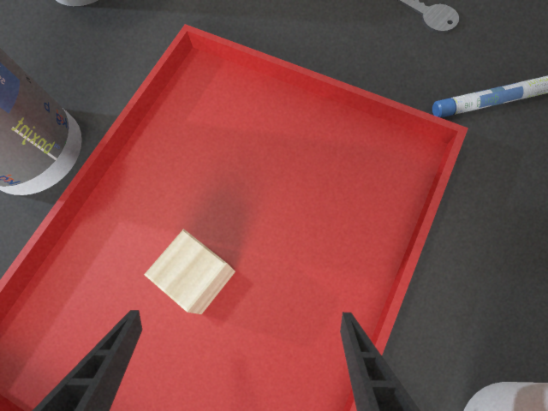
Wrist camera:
Estimate the distance from the camera to the key at x=434, y=15. (in cm) No need to be exact. Just the number.
26
i need the depth for the pen at x=491, y=97
(in cm) No need to be exact. Just the number.
23
What's the straight distance from the pen at x=491, y=97 over to point x=203, y=126? (in cm) No need to be exact. Just the number.
19
camera to the tray at x=257, y=196 distance pls
(in cm) No need to be exact. Just the number.
22
Estimate how far from the lens point x=432, y=78 is. (in cm) No need to be exact. Just the number.
24
What's the range from the camera to the block at x=190, y=273? (in cm) No need to be exact. Just the number.
18
Give an estimate of the distance between the block at x=190, y=273 and the key at x=434, y=15. (in cm) No need to be exact. Just the number.
25
How much more distant from the viewpoint is point x=203, y=126 than point x=545, y=323? (in cm) No need to be exact. Just the number.
5
